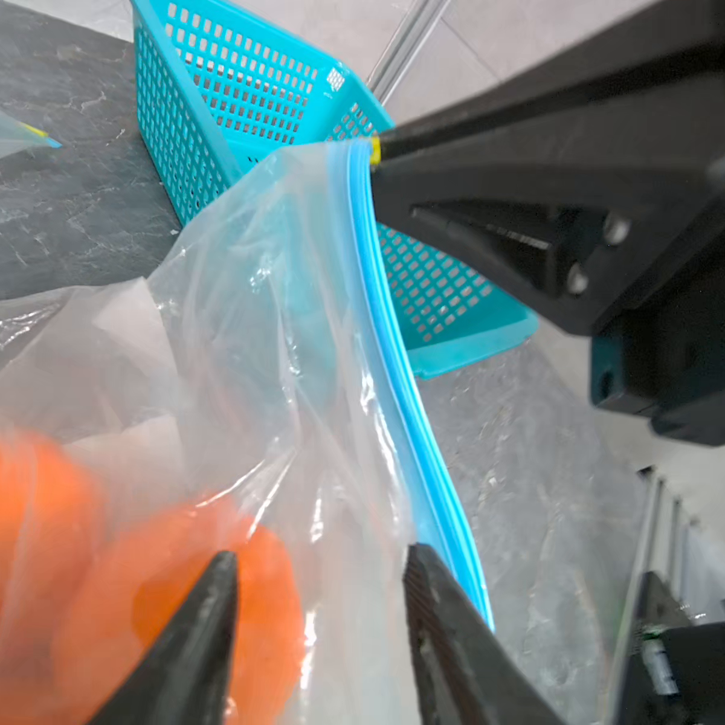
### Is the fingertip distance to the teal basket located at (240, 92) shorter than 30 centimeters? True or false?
false

